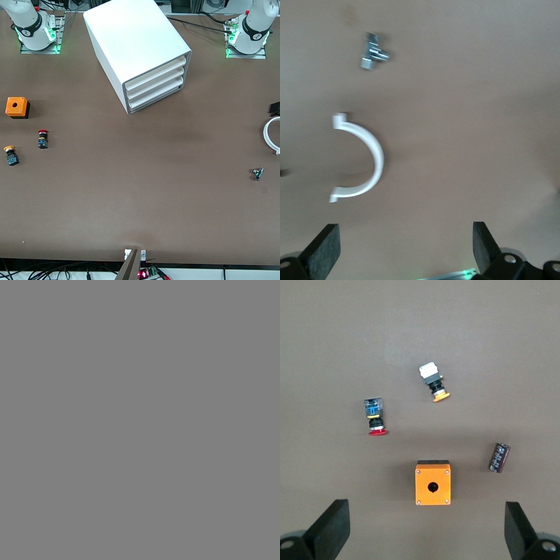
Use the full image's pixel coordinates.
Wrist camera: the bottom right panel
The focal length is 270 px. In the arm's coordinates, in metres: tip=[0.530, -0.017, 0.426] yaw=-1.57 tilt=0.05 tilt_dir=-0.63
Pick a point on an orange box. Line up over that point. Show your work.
Orange box: at (432, 483)
Where the gripper would land: (434, 423)
Offset right in the image ≈ -0.006 m
Offset up in the image ≈ -0.120 m
Image right, in the arm's axes = (cos(yaw), sin(yaw)) = (cos(-1.57), sin(-1.57)) = (0.001, -1.000)
Image up, in the arm's axes = (-sin(yaw), cos(yaw)) = (1.000, 0.001)
Move = offset right × image right + offset up × image up = -0.006 × (0.001, -1.000) + (-0.120) × (1.000, 0.001) = (-0.120, 0.006) m
New position = tip + move = (0.530, -0.017) + (-0.120, 0.006) = (0.410, -0.011) m
Distance to move = √((-0.120)² + 0.006²) = 0.120 m
Lined up before the move (within 0.02 m)? 0.120 ≥ 0.02, so no
